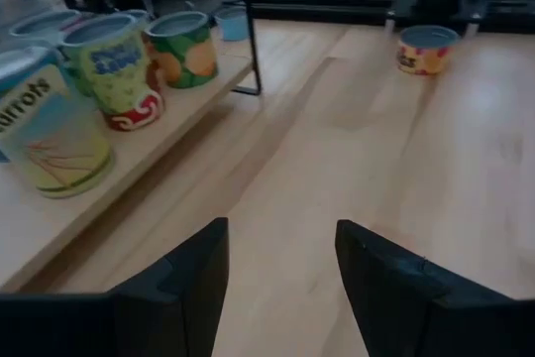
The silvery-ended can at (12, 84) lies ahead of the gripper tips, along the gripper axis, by 10.2 centimetres.
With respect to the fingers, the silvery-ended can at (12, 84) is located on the left.
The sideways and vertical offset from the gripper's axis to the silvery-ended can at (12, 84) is 15.9 centimetres to the left and 4.5 centimetres up.
